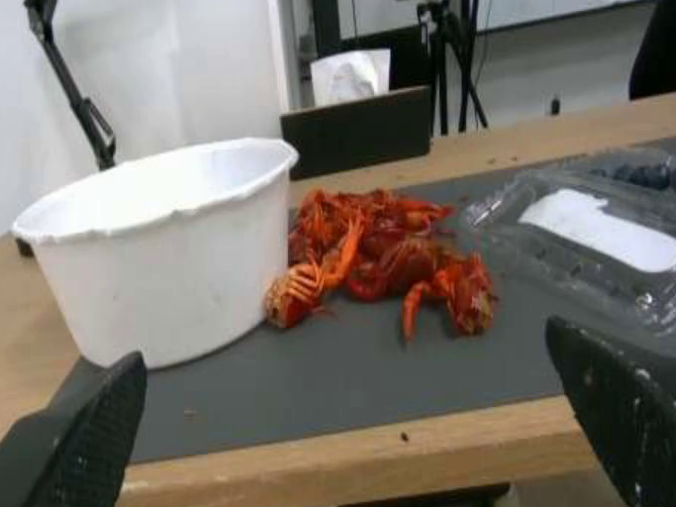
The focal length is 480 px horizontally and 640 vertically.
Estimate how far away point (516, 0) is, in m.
2.514
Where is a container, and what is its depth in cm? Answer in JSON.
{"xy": [162, 248], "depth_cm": 31.8}
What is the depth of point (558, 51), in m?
2.795
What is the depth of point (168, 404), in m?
0.326
